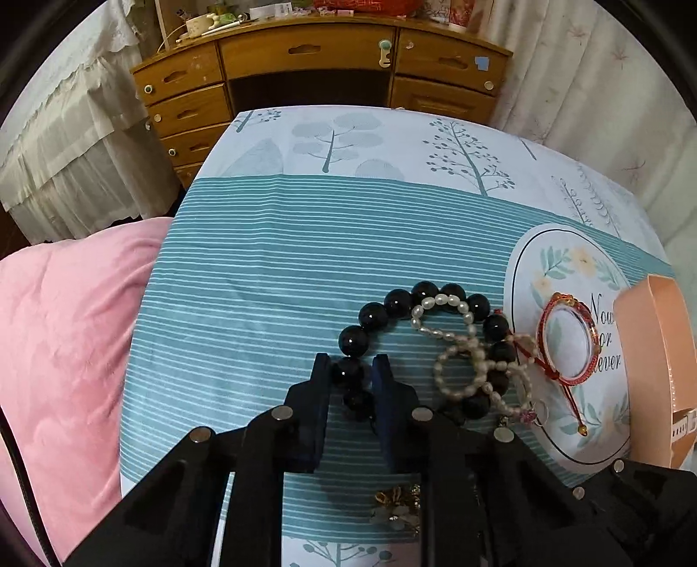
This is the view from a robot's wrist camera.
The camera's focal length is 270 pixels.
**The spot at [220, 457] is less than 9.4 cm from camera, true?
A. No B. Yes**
B. Yes

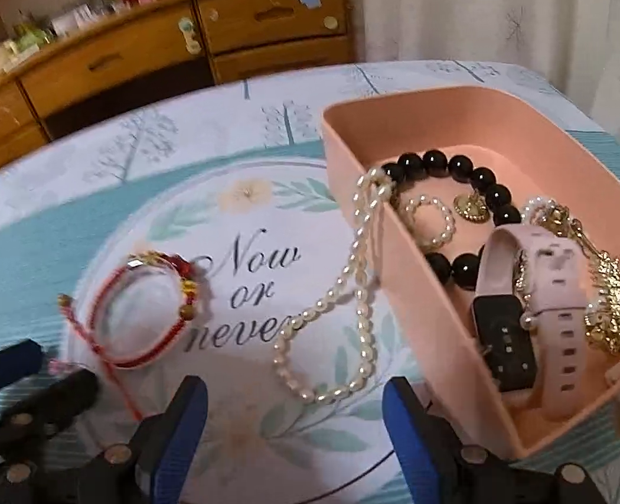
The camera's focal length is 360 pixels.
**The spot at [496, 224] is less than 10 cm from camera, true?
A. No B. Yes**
A. No

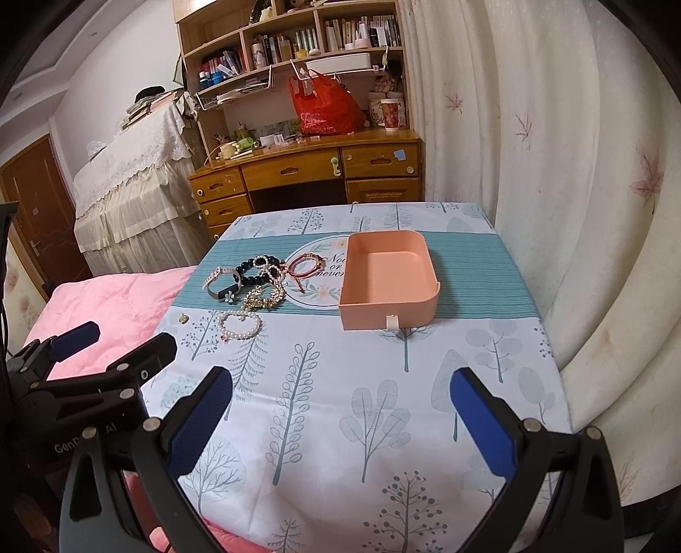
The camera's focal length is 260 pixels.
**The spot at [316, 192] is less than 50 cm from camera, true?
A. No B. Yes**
A. No

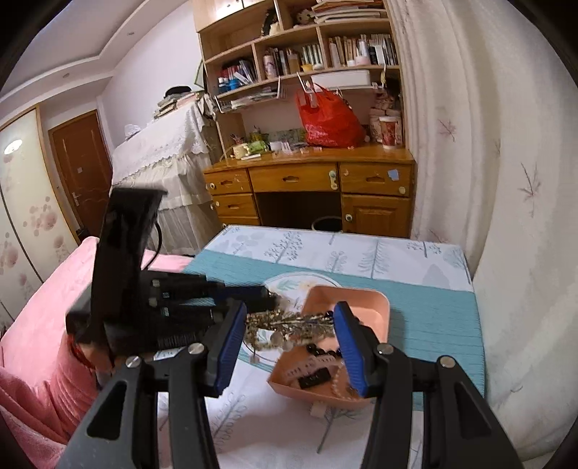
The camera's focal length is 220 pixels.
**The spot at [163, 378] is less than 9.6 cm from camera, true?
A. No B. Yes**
B. Yes

